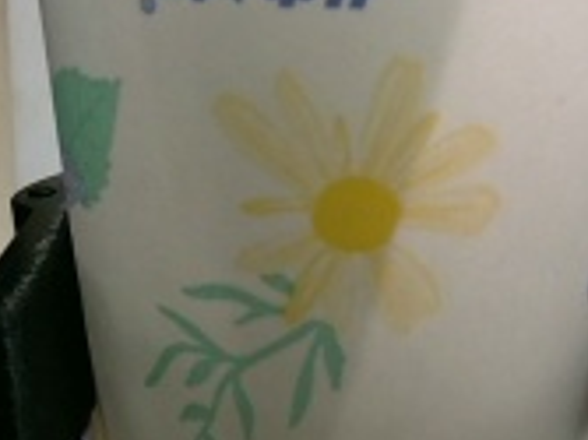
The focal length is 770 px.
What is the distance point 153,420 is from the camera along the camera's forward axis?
0.273 feet

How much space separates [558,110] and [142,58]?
0.038 metres

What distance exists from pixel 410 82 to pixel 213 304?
28 millimetres

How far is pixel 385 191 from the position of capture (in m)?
0.070

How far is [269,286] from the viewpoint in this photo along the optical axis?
0.239 feet

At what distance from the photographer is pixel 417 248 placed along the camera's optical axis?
2.83 inches

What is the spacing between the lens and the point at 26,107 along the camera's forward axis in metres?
0.193

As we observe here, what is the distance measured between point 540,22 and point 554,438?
46 millimetres

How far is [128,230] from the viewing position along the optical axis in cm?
7.6

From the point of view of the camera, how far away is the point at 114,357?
0.085 m

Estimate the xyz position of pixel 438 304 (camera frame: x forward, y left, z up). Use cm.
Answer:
(7.4, -1.4, -0.8)

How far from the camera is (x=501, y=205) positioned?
0.238 feet

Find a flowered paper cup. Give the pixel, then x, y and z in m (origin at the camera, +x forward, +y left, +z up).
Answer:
[353, 195], at (0.070, -0.005, 0.002)

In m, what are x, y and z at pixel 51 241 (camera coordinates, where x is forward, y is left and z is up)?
(0.093, 0.030, -0.003)

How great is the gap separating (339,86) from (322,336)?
0.024 metres
